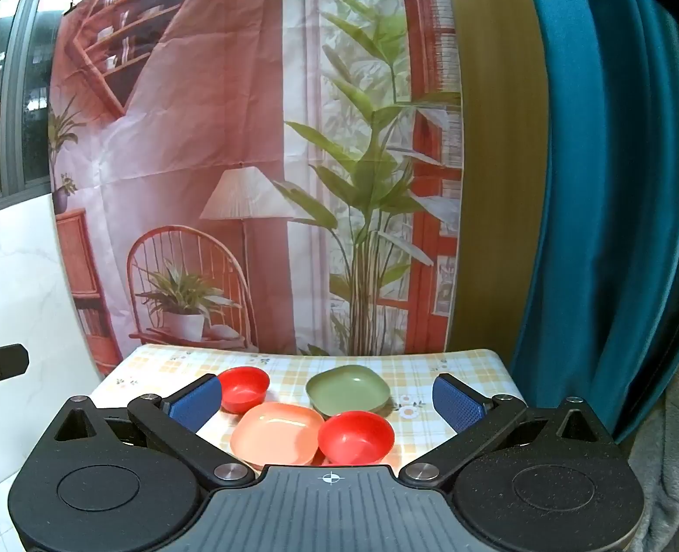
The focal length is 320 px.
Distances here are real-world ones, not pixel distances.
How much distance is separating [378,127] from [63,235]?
1.042 m

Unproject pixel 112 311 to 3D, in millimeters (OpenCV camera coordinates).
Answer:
(-745, 104, 882)

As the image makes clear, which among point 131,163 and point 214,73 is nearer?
point 214,73

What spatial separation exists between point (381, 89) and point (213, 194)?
455mm

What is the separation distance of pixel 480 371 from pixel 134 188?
986mm

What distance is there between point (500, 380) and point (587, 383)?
277 millimetres

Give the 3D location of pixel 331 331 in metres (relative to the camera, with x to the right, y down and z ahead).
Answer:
(-0.019, 0.140, 0.818)

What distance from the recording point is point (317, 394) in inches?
23.73

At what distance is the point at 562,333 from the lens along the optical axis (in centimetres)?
41.6

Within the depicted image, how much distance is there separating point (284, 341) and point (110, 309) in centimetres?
61.4

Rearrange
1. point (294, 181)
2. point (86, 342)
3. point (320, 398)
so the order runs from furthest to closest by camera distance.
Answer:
1. point (86, 342)
2. point (294, 181)
3. point (320, 398)

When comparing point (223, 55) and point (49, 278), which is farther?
point (49, 278)

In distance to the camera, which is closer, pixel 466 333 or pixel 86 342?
pixel 466 333

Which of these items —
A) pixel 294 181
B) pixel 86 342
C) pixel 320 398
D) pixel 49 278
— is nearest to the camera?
pixel 320 398

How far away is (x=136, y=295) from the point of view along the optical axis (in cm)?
84.9

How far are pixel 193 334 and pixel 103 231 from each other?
0.430m

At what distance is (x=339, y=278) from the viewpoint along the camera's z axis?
769 mm

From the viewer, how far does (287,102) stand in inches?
25.35

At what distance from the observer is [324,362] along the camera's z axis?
73.7 cm

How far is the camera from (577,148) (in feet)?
1.194

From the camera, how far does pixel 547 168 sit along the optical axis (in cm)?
65.3

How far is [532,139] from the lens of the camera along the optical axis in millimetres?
638

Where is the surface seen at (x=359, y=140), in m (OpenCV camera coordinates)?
(0.045, -0.292, 0.659)
